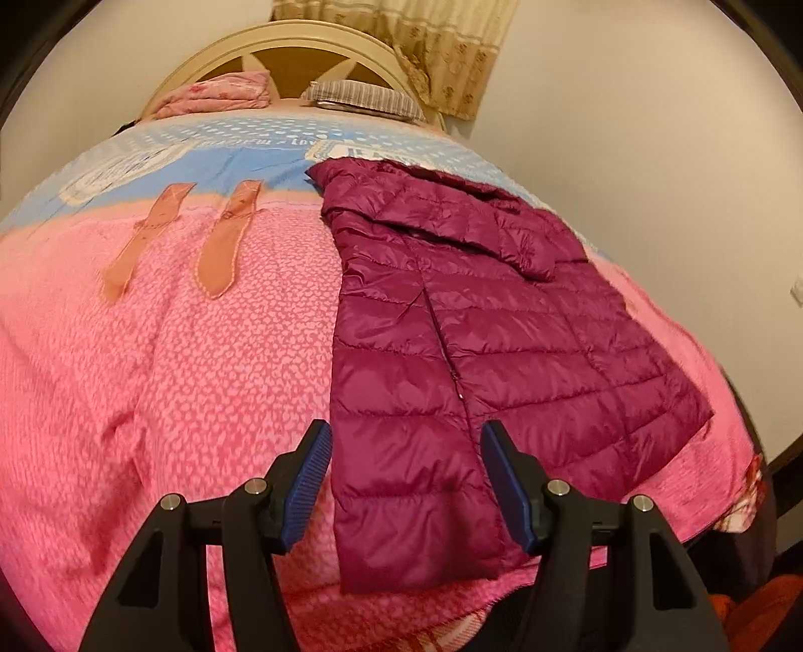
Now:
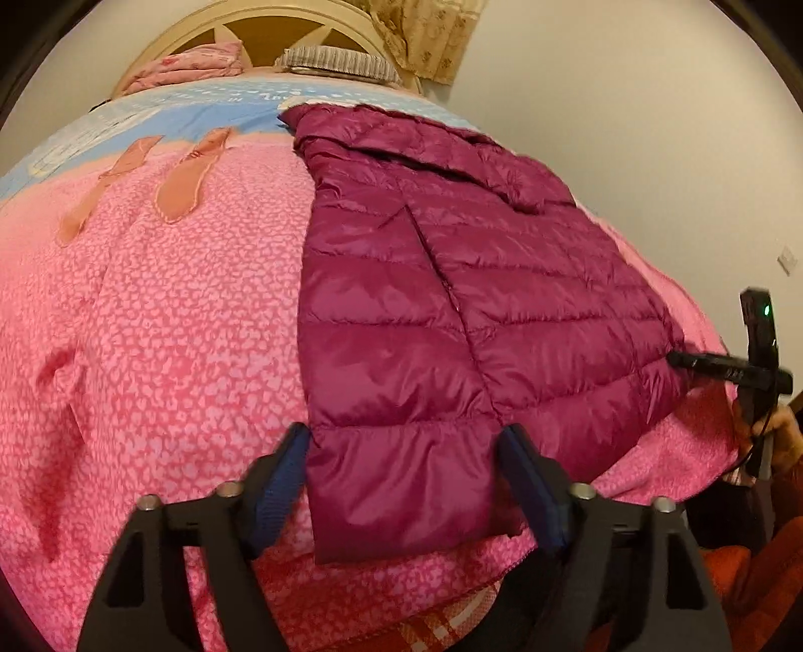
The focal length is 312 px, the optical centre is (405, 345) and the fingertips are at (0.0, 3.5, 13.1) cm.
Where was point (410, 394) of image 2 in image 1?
[416, 474]
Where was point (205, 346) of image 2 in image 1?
[253, 426]
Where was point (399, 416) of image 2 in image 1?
[407, 490]
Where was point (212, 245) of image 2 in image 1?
[253, 329]
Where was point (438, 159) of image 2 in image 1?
[455, 232]
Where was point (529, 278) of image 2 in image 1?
[529, 360]
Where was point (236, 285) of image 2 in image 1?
[277, 372]
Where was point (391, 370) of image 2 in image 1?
[403, 453]
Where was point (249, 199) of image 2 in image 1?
[282, 279]
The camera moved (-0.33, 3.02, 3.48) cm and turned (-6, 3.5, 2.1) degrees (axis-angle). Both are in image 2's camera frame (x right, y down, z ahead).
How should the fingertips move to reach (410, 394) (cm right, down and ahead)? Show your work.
Same point in image 1: (416, 474)
Lens distortion: too large to triangulate
Estimated depth: about 12.0 cm
Right of the camera = (x - centre x) * depth / focal length = (410 - 405) * 12.0 / 312 = 0.2 cm
Down from the camera = (y - centre y) * depth / focal length = (394 - 345) * 12.0 / 312 = 1.9 cm
Offset = (right, down, depth) - fingertips = (0.2, 1.9, 12.0) - (0.0, 3.5, 13.1) = (0.2, -1.6, -1.1) cm
Between the fingers? maybe
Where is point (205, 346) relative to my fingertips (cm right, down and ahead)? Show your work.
Same point in image 1: (253, 426)
Lens distortion: too large to triangulate
Estimated depth: about 11.2 cm
Right of the camera: about -8.5 cm
Down from the camera: about 0.0 cm
Offset = (right, down, depth) - fingertips = (-8.5, 0.0, 11.2) - (0.0, 3.5, 13.1) = (-8.5, -3.5, -1.9) cm
Between the fingers? no
